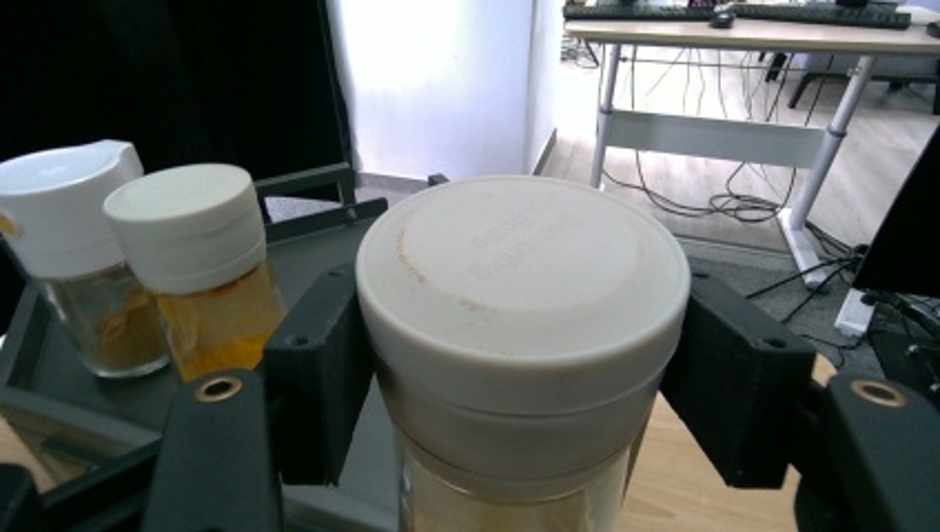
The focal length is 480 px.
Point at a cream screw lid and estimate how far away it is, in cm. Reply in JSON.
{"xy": [522, 300], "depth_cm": 7.0}
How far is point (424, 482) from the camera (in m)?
0.085
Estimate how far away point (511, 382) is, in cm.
6.3
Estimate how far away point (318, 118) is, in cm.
137.4
